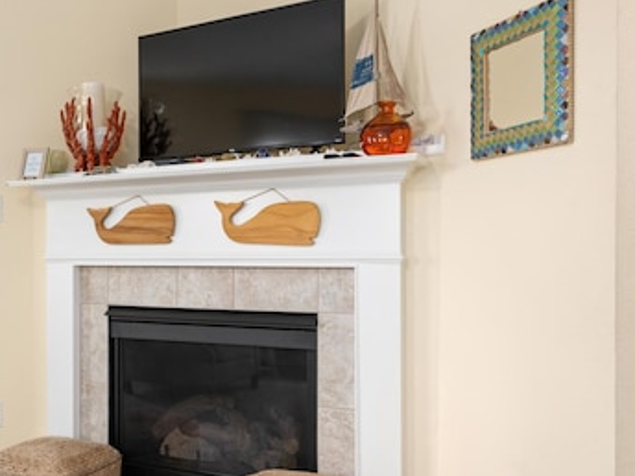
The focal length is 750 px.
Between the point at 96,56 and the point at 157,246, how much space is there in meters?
0.96

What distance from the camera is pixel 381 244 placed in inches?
97.4

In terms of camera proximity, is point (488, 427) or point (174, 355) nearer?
point (488, 427)

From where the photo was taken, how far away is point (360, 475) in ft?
8.13

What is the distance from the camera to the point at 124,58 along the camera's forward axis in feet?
10.6

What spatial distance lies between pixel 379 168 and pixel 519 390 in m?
0.79

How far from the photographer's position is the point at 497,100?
86.6 inches

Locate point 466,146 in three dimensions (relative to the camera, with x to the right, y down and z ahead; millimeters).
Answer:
(440, -274, 2346)

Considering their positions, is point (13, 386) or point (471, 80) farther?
point (13, 386)

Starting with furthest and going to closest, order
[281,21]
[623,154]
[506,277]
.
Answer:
[281,21]
[506,277]
[623,154]

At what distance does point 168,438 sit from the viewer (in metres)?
2.89

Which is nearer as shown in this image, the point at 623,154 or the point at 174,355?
the point at 623,154

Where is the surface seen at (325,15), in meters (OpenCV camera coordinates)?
(0.02, -0.77, 2.65)

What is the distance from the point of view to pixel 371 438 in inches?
97.2

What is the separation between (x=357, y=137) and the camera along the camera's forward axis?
108 inches

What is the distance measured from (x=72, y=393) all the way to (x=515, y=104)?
6.47ft

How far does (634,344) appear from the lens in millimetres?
1838

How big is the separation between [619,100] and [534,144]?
0.88 ft

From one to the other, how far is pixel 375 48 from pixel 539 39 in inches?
24.6

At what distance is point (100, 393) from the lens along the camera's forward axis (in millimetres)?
2932

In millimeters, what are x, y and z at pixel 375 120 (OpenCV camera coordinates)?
(179, -371, 2443)

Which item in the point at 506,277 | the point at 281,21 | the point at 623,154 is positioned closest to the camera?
the point at 623,154

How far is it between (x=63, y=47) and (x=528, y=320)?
2.19 metres
